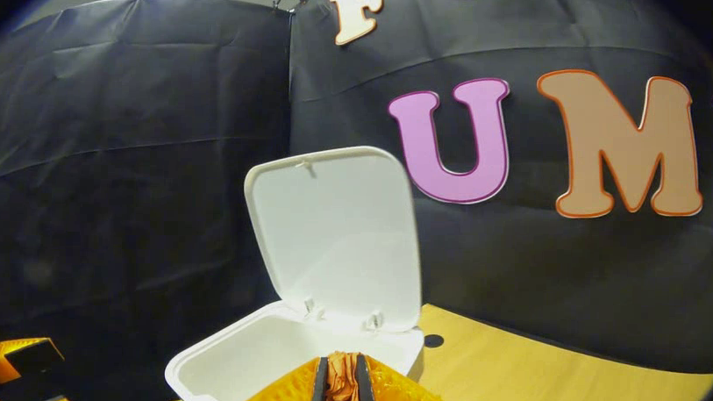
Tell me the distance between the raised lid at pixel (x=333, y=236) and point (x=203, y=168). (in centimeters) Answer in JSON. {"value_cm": 85.0}
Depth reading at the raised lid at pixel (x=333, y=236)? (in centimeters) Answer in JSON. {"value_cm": 23.8}
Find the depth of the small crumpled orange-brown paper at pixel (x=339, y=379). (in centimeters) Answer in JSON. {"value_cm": 11.6}
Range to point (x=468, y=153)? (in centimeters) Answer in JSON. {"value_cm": 58.8}
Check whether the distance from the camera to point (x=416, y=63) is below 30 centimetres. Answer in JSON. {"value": false}
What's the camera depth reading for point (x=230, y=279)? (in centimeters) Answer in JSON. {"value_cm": 98.0}
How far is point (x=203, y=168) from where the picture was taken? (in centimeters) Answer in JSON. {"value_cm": 89.8}
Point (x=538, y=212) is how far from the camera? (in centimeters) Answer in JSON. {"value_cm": 49.4}
